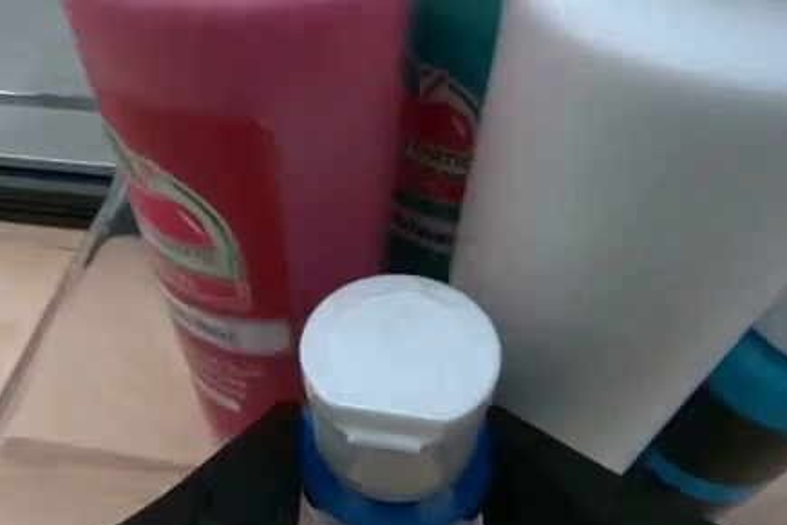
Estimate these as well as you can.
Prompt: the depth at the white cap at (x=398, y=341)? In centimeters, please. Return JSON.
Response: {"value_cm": 8.0}

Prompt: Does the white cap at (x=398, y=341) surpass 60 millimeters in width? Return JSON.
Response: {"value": false}

